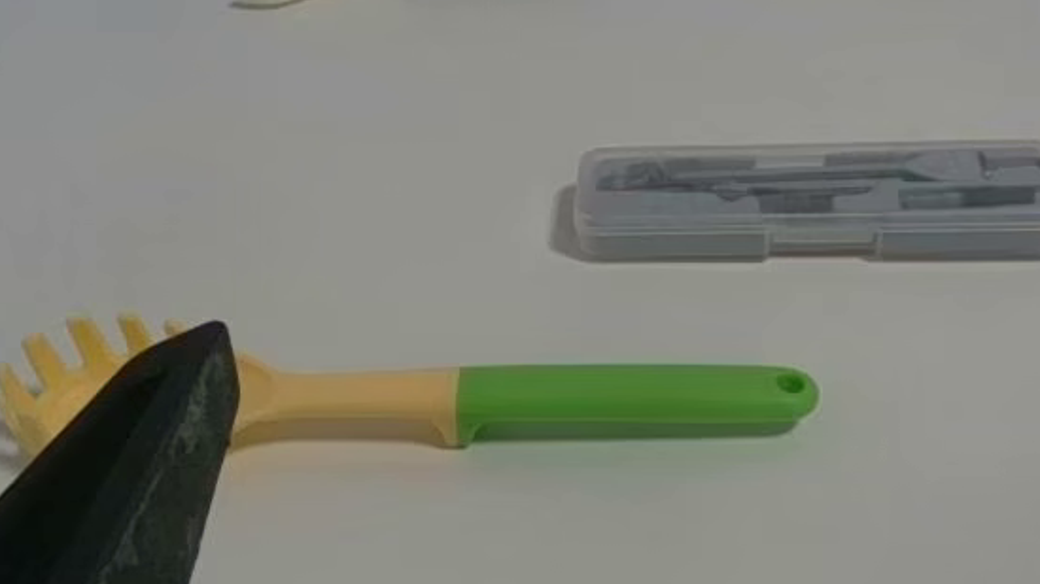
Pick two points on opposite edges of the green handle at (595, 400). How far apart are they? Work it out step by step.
Actual size ≈ 7.6 cm
Endpoints: (457, 405), (816, 393)
Apparent size = √((816 − 457)² + (405 − 393)²) = 359 px
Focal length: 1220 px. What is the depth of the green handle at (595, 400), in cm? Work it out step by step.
Distance from the camera = focal length × actual size ÷ apparent size = 1220 × 7.6 ÷ 359 = 25.8 cm
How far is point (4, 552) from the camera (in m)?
0.09
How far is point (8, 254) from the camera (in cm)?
34.2
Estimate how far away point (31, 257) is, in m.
0.34
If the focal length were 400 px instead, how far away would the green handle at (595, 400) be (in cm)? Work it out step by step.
Distance from the camera = focal length × actual size ÷ apparent size = 400 × 7.6 ÷ 359 = 8.5 cm
